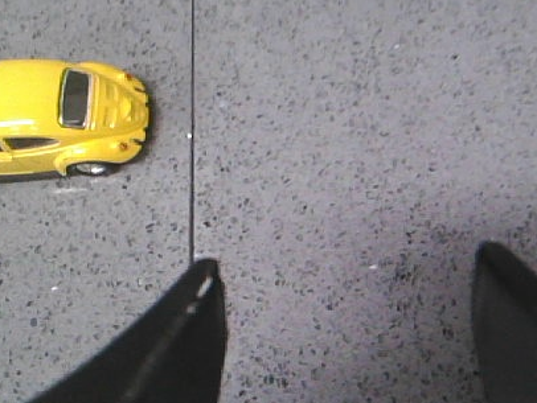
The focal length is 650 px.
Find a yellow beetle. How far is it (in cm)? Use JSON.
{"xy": [27, 116], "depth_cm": 25.7}
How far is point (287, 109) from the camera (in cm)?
29.1
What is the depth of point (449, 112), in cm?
28.4
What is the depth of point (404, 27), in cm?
30.4
